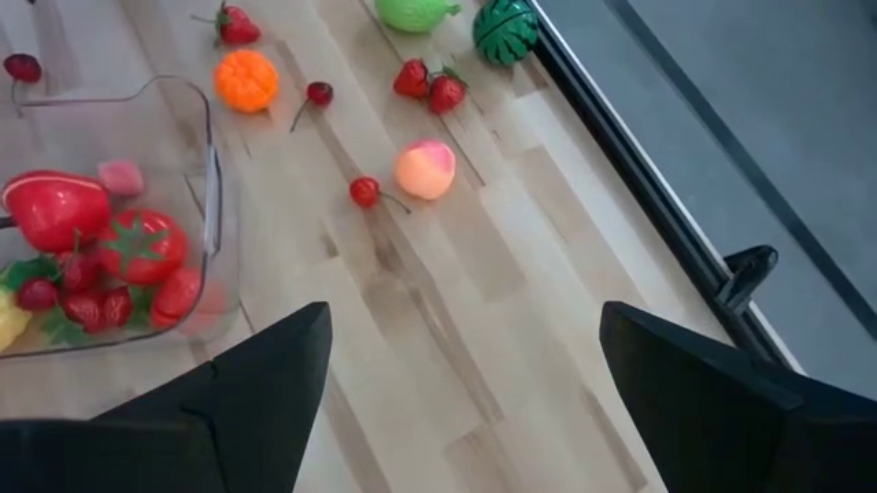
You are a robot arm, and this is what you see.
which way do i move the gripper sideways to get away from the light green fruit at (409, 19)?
right
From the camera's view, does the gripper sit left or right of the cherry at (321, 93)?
right
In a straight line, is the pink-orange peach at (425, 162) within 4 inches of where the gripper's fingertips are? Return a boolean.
false
